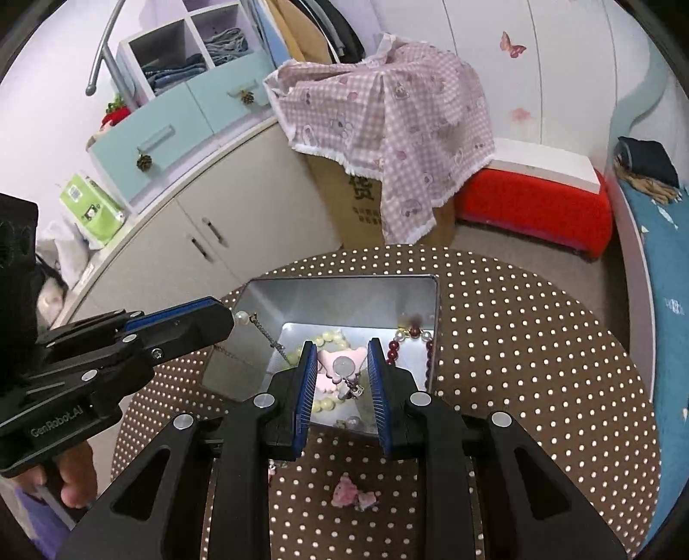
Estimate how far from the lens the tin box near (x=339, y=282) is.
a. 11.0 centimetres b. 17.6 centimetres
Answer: b.
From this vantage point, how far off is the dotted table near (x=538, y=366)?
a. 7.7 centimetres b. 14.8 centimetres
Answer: b.
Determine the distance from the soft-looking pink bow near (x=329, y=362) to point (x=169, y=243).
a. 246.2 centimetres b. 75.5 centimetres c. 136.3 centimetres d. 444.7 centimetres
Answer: b.
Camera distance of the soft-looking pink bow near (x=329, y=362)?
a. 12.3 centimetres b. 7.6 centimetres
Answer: a.
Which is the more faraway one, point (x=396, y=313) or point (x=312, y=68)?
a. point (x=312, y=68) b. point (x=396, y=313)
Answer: a.
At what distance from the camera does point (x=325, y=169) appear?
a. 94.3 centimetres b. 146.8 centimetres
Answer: a.
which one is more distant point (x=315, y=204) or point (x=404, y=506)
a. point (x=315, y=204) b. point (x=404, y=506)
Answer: a.
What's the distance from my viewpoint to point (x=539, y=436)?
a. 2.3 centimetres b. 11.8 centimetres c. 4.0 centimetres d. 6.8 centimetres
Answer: b.
